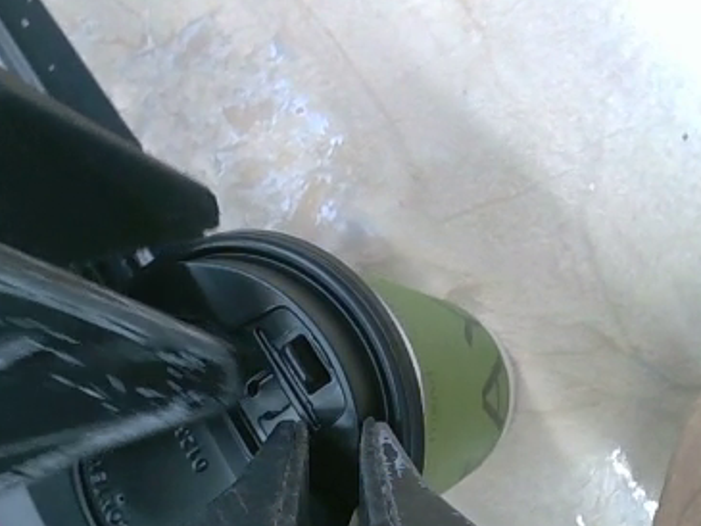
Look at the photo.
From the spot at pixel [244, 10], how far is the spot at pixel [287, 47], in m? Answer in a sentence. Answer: Taking depth into account, the spot at pixel [244, 10] and the spot at pixel [287, 47] are 0.03 m apart.
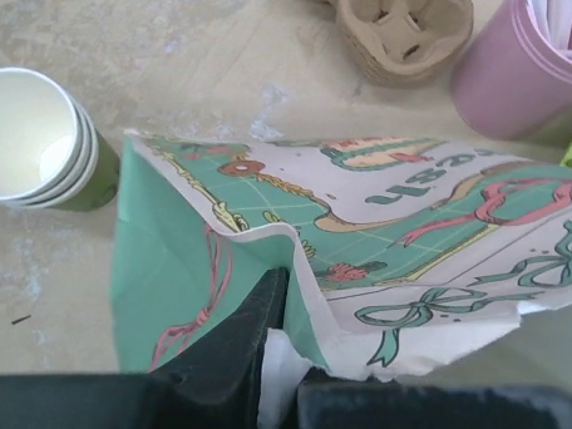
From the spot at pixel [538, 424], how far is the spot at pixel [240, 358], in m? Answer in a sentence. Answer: Taking depth into account, the spot at pixel [538, 424] and the spot at pixel [240, 358] are 0.06 m apart.
